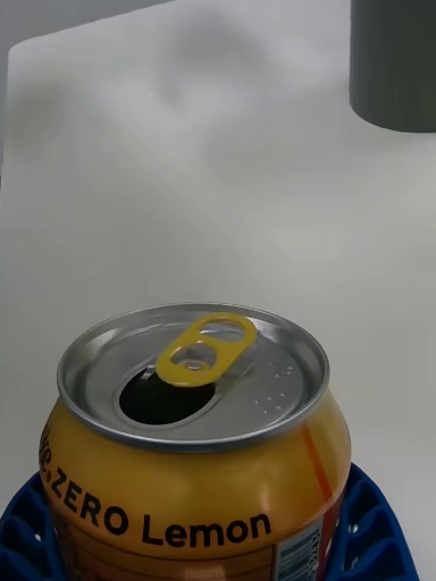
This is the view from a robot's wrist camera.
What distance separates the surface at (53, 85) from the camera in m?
0.746 m
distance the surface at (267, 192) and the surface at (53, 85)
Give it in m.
0.483 m
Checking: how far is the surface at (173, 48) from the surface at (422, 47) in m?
0.473 m
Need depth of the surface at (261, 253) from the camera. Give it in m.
0.418 m
